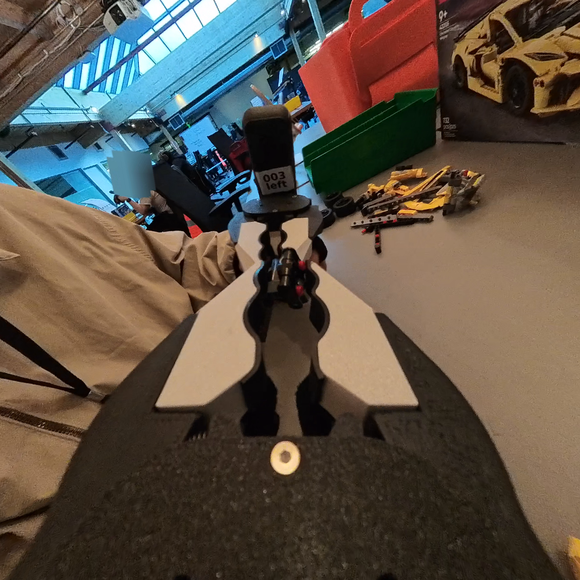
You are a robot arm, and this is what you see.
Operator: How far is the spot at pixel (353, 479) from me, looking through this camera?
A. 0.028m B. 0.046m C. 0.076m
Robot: B
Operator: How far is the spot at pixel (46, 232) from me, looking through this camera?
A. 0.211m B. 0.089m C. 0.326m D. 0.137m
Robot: C
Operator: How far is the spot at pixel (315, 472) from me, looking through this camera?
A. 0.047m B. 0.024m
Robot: A
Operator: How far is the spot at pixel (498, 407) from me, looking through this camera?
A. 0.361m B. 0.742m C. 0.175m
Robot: C
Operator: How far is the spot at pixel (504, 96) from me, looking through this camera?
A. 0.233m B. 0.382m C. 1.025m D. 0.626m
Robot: B
